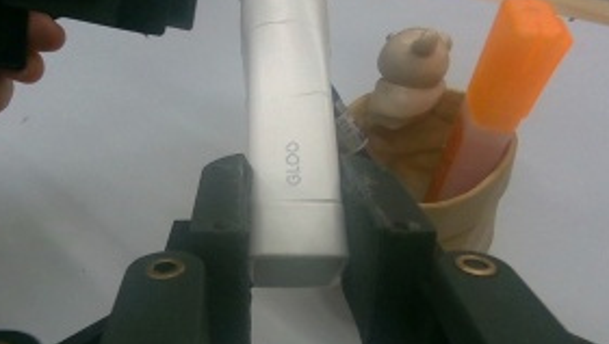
the tube at pixel (293,124) depth value	9.2cm
the cup at pixel (471,208) ↔ the tube at pixel (293,124) distance	9.3cm
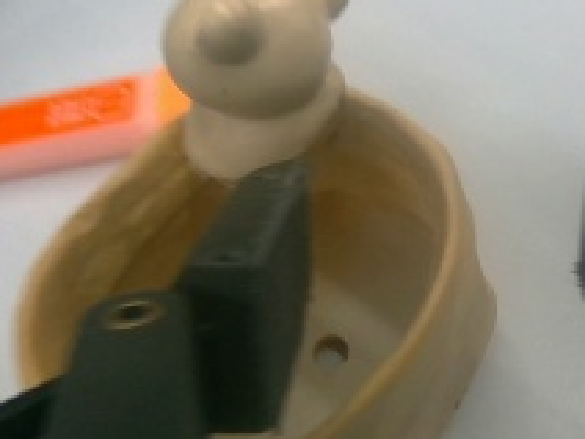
the cup at pixel (164,194) depth value	12.3cm
the cup at pixel (164,194) ↔ pixel (357,313) distance	6.6cm
